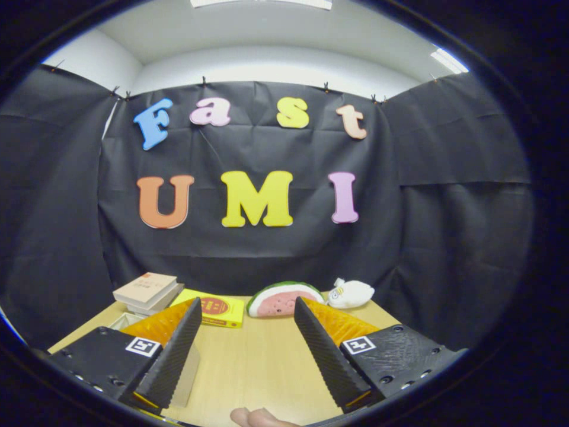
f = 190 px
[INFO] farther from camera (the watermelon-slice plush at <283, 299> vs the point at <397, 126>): point at <397, 126>
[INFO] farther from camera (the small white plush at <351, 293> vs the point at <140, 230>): point at <140, 230>
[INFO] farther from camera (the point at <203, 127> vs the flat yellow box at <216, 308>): point at <203, 127>
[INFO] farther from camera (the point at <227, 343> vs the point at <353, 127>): point at <353, 127>
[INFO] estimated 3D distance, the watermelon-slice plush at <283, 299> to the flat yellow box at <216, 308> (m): 0.255
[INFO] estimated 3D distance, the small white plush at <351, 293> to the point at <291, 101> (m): 1.210
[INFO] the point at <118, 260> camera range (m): 0.782
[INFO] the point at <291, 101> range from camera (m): 0.985
